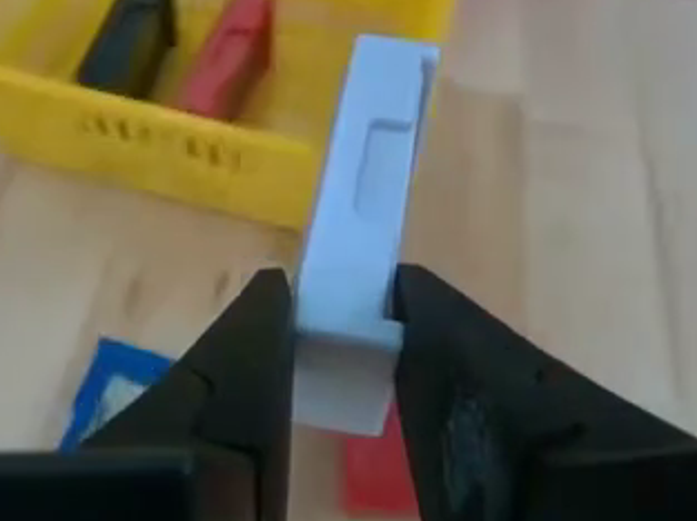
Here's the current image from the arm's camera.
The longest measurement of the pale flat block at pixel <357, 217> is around 7 cm.
